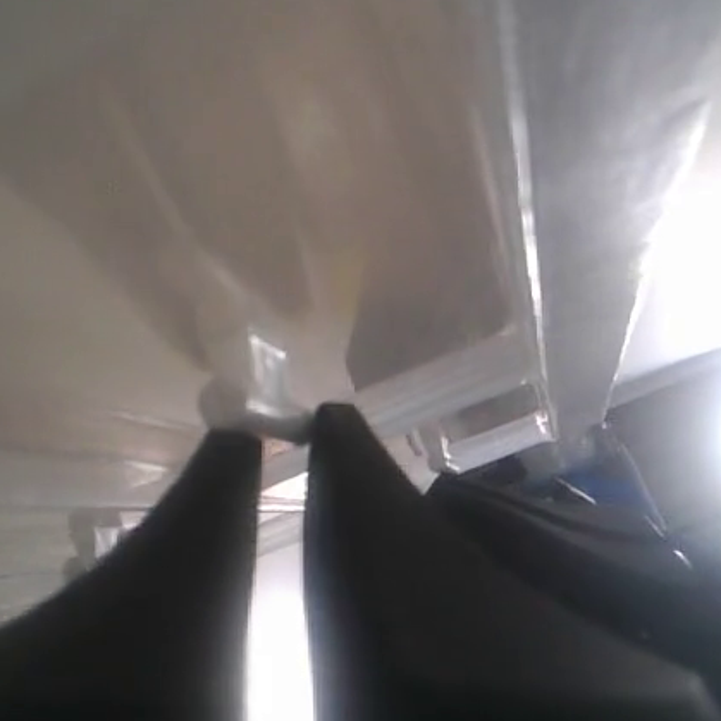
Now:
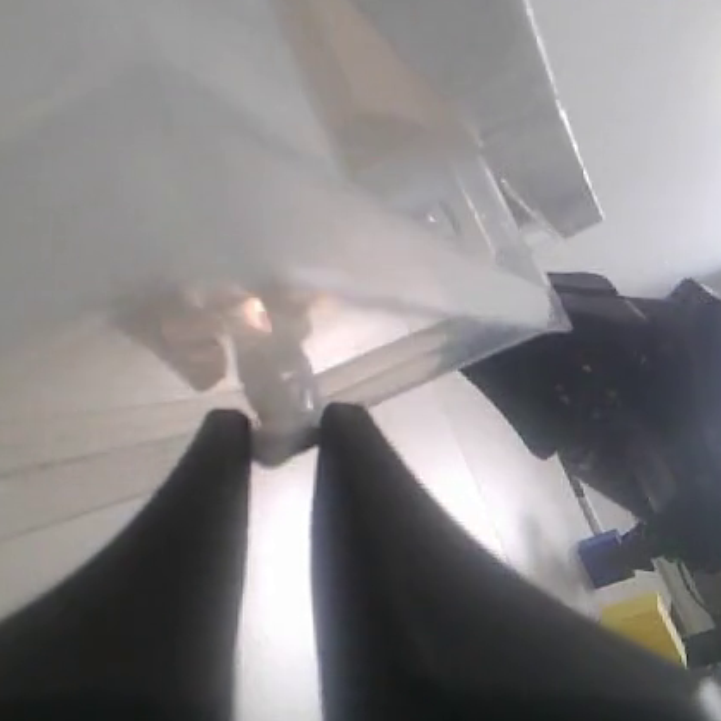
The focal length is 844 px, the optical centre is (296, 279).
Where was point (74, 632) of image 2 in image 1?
on the gripper
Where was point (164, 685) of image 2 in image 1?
on the gripper
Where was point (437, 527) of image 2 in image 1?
on the gripper
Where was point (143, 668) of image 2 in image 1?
on the gripper
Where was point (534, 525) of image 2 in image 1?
hidden
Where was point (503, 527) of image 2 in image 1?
hidden
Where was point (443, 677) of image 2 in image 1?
on the gripper
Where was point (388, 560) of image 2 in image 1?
on the gripper
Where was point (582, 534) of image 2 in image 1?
hidden
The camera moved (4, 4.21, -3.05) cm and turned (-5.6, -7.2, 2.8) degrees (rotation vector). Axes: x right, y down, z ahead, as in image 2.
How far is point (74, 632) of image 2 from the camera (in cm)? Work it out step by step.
Match in image 1: it moves with the camera, so can't triangulate
Depth by eye ≈ 6.2 cm
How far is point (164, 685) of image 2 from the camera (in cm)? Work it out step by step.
Match in image 1: it moves with the camera, so can't triangulate
Depth by eye ≈ 5.3 cm
